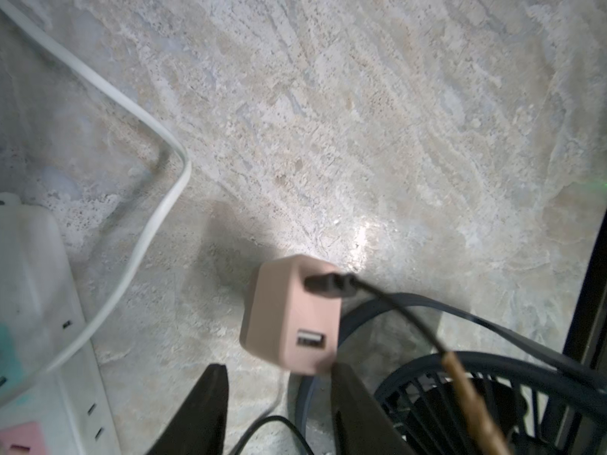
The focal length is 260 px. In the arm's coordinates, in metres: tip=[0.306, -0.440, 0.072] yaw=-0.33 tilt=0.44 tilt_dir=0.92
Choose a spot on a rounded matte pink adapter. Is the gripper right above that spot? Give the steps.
Rounded matte pink adapter: pixel (286, 315)
Spot straight below the gripper: (264, 311)
Gap right in the image ≈ 0.002 m
Gap up in the image ≈ 0.021 m
Image right, in the arm's axes = (cos(yaw), sin(yaw)) = (cos(-0.33), sin(-0.33)) = (0.946, -0.324)
Image up, in the arm's axes = (-sin(yaw), cos(yaw)) = (0.324, 0.946)
Move = gap right × image right + gap up × image up = 0.002 × (0.946, -0.324) + 0.021 × (0.324, 0.946) = (0.009, 0.019) m
New position = tip + move = (0.306, -0.440) + (0.009, 0.019) = (0.315, -0.421) m
Length of the move = √(0.009² + 0.019²) = 0.021 m
Lined up (within 0.02 m)? 0.021 ≥ 0.02, so no
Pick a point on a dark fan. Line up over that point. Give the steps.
Dark fan: pixel (428, 397)
Spot straight below the gripper: (264, 311)
Gap right in the image ≈ 0.077 m
Gap up in the image ≈ -0.030 m
Image right, in the arm's axes = (cos(yaw), sin(yaw)) = (cos(-0.33), sin(-0.33)) = (0.946, -0.324)
Image up, in the arm's axes = (-sin(yaw), cos(yaw)) = (0.324, 0.946)
Move = gap right × image right + gap up × image up = 0.077 × (0.946, -0.324) + (-0.030) × (0.324, 0.946) = (0.063, -0.053) m
New position = tip + move = (0.306, -0.440) + (0.063, -0.053) = (0.369, -0.493) m
Length of the move = √(0.063² + (-0.053)²) = 0.082 m
Lined up before the move (within 0.02 m)? 0.082 ≥ 0.02, so no
